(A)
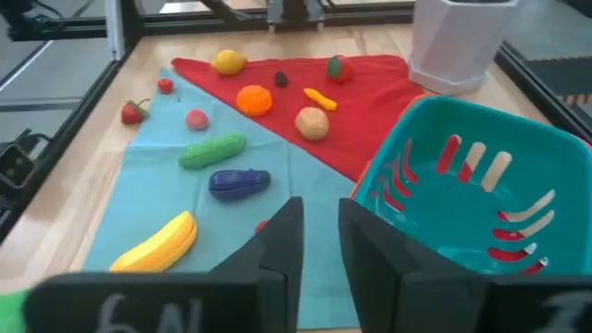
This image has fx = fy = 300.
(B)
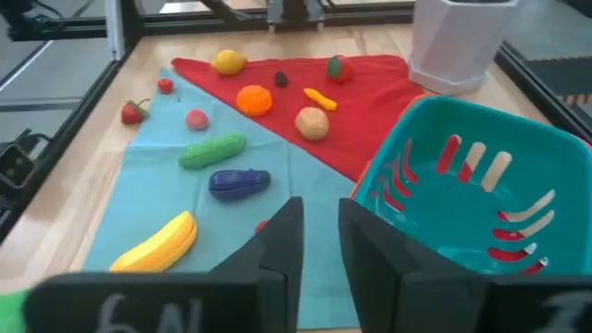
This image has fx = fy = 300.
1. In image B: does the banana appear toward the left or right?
Left.
